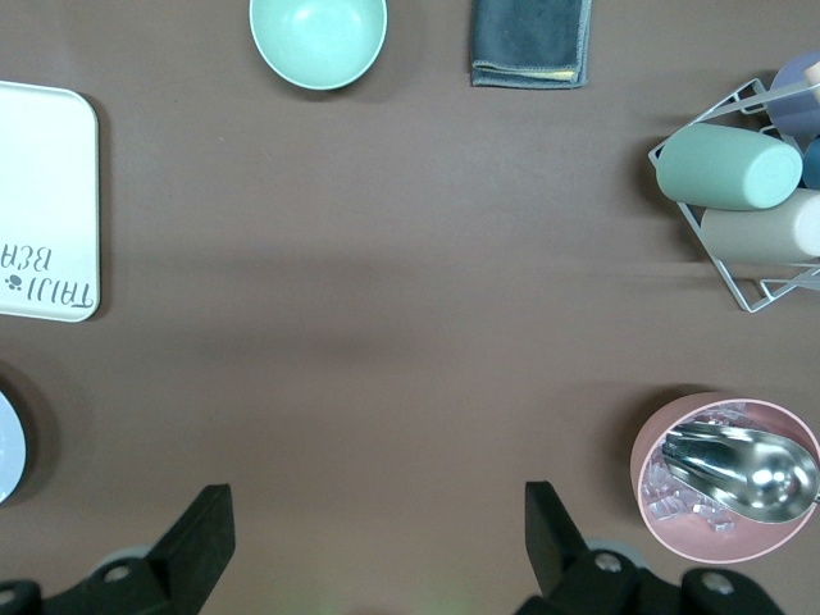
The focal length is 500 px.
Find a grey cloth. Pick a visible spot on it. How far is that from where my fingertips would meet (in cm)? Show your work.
Where the fingertips would meet: pixel (380, 490), depth ≈ 16.4 cm
Grey cloth: pixel (528, 42), depth ≈ 51.7 cm
Ahead = object depth - fingertip depth = 51.7 - 16.4 = 35.3 cm
Right of the fingertips ≈ 13.2 cm
Down from the fingertips ≈ -34.0 cm
Distance = √(ahead² + right² + down²) = √(35.3² + 13.2² + (-34.0)²) = 50.8 cm
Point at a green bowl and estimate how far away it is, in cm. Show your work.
Pixel: (318, 39)
Edges: (255, 45), (382, 45)
Apparent size = 382 - 255 = 127 px
Physical size ≈ 12.9 cm
Depth = focal length × physical size / apparent size = 500 × 12.9 / 127 = 50.8 cm
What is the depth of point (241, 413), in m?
0.623
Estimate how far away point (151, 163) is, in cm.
56.4
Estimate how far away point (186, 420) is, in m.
0.627
